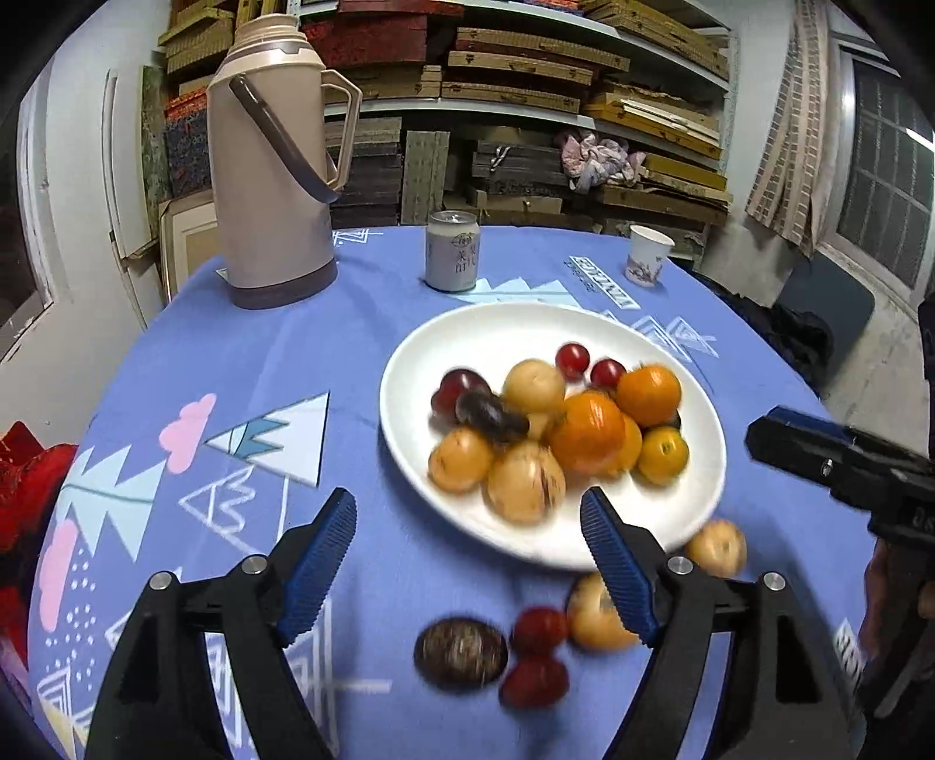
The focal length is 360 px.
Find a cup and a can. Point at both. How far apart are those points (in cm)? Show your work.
Cup: pixel (647, 256), depth ~ 47.0 cm
Can: pixel (452, 252), depth ~ 38.8 cm
Gap in the image plane ~ 29.7 cm
Depth gap = 47.0 - 38.8 = 8.2 cm
Straight-line distance = sqrt(gap in the image plane**2 + depth gap**2) = sqrt(29.7**2 + 8.2**2) = 30.8 cm
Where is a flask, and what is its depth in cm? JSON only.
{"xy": [272, 158], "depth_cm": 27.6}
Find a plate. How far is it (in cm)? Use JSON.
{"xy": [696, 509], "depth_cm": 18.6}
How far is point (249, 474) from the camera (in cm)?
21.5
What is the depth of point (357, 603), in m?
0.16
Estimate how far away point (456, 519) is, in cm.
16.8
